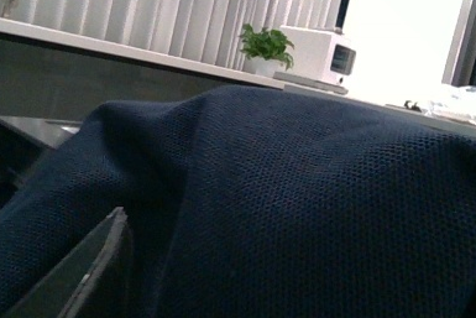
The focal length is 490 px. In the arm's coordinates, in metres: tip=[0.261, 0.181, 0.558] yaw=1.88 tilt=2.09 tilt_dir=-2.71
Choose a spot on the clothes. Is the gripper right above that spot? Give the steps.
Clothes: at (322, 163)
Where the gripper would land: (261, 216)
Gap right in the image ≈ 0.005 m
Gap up in the image ≈ -0.020 m (as if seen from straight overhead; perspective puts the point's pixel above the landing spot)
Image right, in the arm's axes = (cos(yaw), sin(yaw)) = (cos(1.88), sin(1.88)) = (-0.304, 0.953)
Image up, in the arm's axes = (-sin(yaw), cos(yaw)) = (-0.953, -0.304)
Move = gap right × image right + gap up × image up = 0.005 × (-0.304, 0.953) + (-0.020) × (-0.953, -0.304) = (0.018, 0.011) m
Target = tip + move = (0.261, 0.181) + (0.018, 0.011) = (0.279, 0.192) m
Distance to move = √(0.018² + 0.011²) = 0.021 m
Lined up (within 0.02 m)? 0.021 ≥ 0.02, so no
